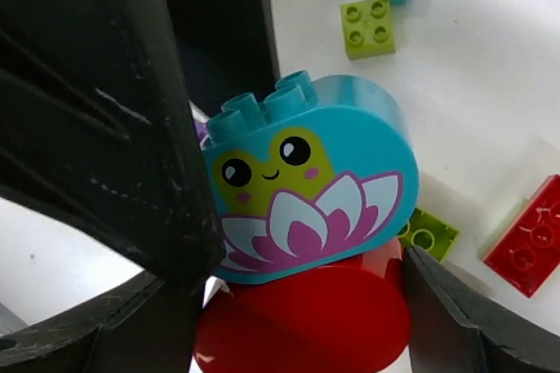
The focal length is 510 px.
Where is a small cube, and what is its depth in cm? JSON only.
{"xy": [367, 20], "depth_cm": 32.0}
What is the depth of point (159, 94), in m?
0.086
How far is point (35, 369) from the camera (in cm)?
6.1
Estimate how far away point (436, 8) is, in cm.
33.1
